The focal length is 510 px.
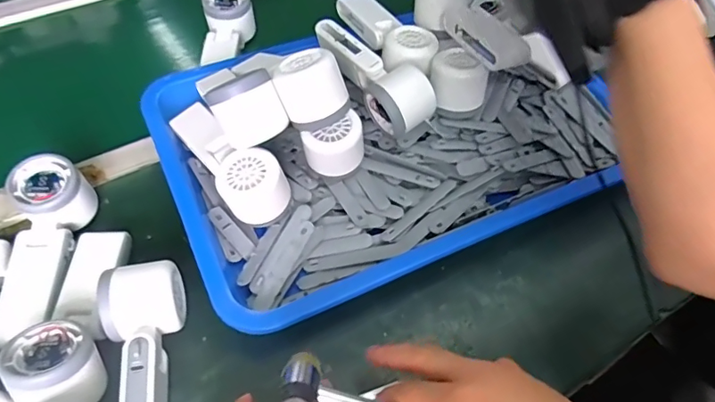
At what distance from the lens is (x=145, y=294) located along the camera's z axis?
1.259 feet

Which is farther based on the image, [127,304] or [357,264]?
[357,264]

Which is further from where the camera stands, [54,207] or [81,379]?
[54,207]

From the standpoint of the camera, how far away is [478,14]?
545 millimetres

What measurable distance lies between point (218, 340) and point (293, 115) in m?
0.21

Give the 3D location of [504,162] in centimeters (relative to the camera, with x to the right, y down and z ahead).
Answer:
(14.5, -3.7, 50.4)

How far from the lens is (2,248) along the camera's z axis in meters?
0.45

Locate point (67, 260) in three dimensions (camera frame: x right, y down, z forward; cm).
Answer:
(-25.0, 5.2, 43.9)

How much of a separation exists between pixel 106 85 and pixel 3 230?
65.8 cm

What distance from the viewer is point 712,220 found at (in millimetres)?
286

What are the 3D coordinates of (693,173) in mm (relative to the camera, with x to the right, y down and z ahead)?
(197, -16, 296)

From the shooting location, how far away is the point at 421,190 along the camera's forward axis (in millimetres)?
499

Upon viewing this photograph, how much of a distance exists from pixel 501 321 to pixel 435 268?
0.244ft

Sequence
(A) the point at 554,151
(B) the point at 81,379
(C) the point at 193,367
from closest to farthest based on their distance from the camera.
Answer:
1. (B) the point at 81,379
2. (C) the point at 193,367
3. (A) the point at 554,151

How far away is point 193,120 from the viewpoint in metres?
0.52

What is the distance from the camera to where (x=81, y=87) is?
1.02 meters

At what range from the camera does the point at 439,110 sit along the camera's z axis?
0.54m

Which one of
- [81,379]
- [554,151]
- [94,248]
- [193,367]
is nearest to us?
[81,379]

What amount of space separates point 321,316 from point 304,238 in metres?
0.07

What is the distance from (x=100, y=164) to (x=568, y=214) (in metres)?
0.47

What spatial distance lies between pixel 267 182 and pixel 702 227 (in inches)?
12.56

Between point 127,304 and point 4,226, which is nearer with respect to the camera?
point 127,304

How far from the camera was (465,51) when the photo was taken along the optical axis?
0.53m
